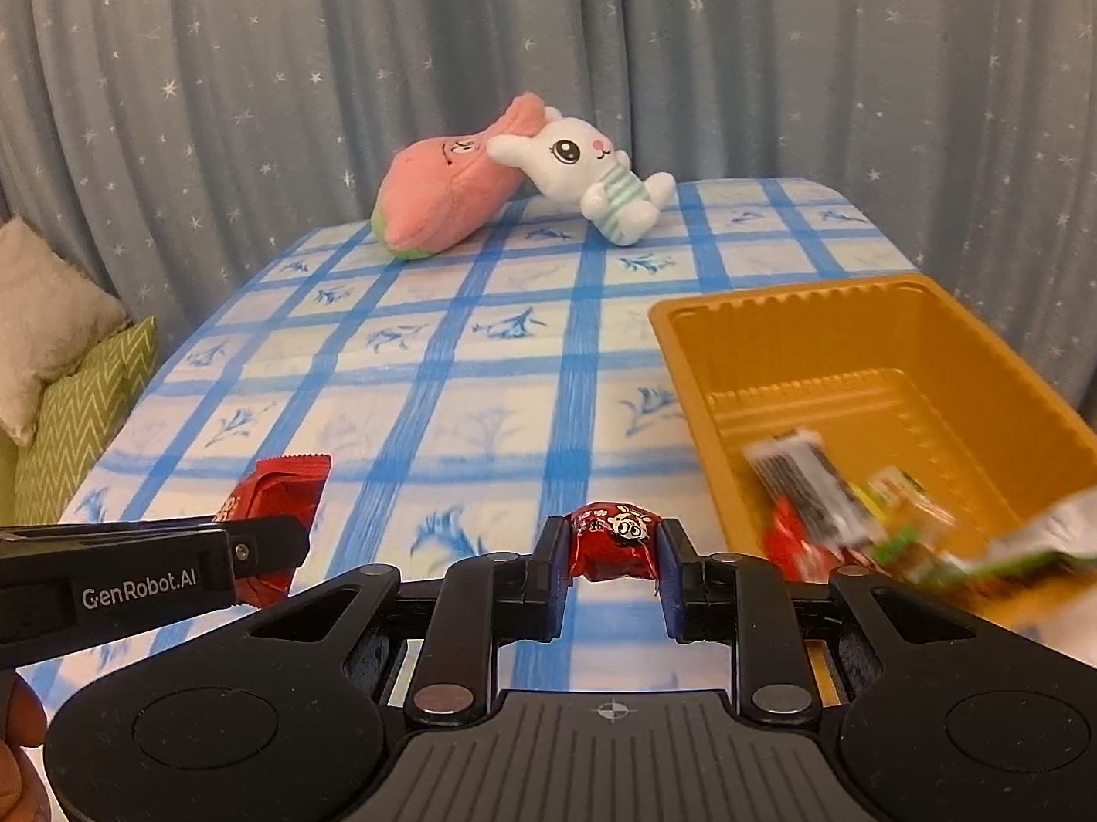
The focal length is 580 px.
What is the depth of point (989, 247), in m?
0.902
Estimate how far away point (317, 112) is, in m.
0.724
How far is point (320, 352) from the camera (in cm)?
48.4
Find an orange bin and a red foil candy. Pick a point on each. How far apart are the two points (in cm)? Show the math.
Orange bin: pixel (885, 367), depth ≈ 38.7 cm
Red foil candy: pixel (611, 544), depth ≈ 13.2 cm
Gap across the image ≈ 20.6 cm
Depth gap = 38.7 - 13.2 = 25.5 cm
Total distance = sqrt(gap across the image^2 + depth gap^2) = sqrt(20.6^2 + 25.5^2) = 32.8 cm
